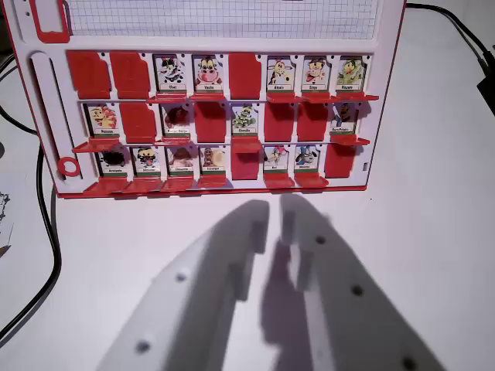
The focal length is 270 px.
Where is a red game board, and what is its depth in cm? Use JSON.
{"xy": [216, 116], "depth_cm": 24.1}
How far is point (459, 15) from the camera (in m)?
0.41
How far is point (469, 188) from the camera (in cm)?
29.8
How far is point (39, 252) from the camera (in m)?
0.24
